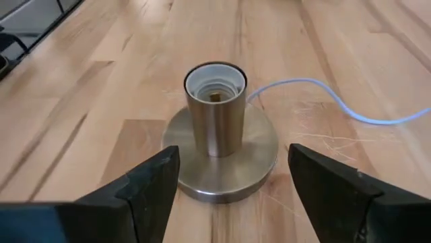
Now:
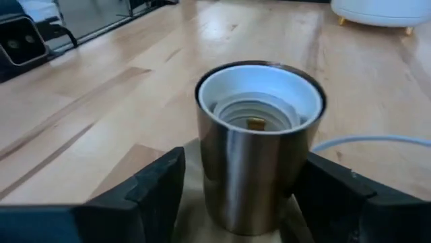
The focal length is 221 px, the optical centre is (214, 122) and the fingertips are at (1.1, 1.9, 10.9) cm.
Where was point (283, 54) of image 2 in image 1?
[216, 26]
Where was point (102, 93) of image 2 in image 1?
[81, 89]
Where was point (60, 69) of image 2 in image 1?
[29, 76]
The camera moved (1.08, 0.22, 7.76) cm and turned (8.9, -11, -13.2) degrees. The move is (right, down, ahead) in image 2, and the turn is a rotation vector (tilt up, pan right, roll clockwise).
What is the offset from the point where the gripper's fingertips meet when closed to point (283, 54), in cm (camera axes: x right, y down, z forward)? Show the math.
Same point in image 1: (216, 26)
Lens distortion: small
With the camera's turn undone = (216, 26) rotated by (-8.9, 11, 13.2) degrees = (275, 70)
Parallax in y = 70 - 54 = 16 px
Pixels from centre = 70 - 122 = -52 px
Depth = (focal length * move down - pixels from centre * move ahead) / parallax = (221 * 0.22 - (-52) * 7.76) / 16 = (48.62 - (-403.52)) / 16 = 452.14 / 16 = 28.3 cm
Right of the camera = (x - centre x) * depth / focal length = (283 - 214) * 28.3 / 221 = 8.8 cm
Down from the camera = (y - centre y) * depth / focal length = (54 - 122) * 28.3 / 221 = -8.7 cm
From the fingertips = (right, down, depth) - fingertips = (8.8, -8.7, 28.3) - (1.1, 1.9, 10.9) = (7.7, -10.6, 17.4) cm
Is that point where the fingertips would close? no
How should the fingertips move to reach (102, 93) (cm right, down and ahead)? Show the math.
Same point in image 1: (81, 89)
Lens distortion: small
With the camera's turn undone = (81, 89) rotated by (-8.9, 11, 13.2) degrees = (141, 103)
Parallax in x = 141 - 102 = 39 px
Pixels from centre = 141 - 214 = -73 px
Depth = (focal length * move right - pixels from centre * move ahead) / parallax = (221 * 1.08 - (-73) * 7.76) / 39 = (238.68 - (-566.48)) / 39 = 805.16 / 39 = 20.6 cm
Right of the camera = (x - centre x) * depth / focal length = (102 - 214) * 20.6 / 221 = -10.4 cm
Down from the camera = (y - centre y) * depth / focal length = (93 - 122) * 20.6 / 221 = -2.7 cm
From the fingertips = (right, down, depth) - fingertips = (-10.4, -2.7, 20.6) - (1.1, 1.9, 10.9) = (-11.5, -4.6, 9.7) cm
Is that point where the fingertips would close? no
